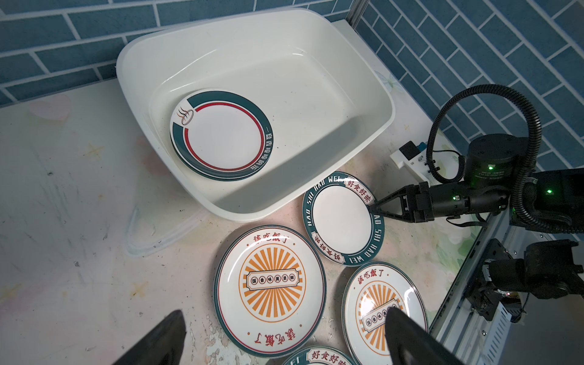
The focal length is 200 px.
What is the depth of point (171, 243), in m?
0.312
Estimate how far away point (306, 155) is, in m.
0.432
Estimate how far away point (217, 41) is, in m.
0.387
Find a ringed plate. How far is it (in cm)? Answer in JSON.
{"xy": [221, 133], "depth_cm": 37.1}
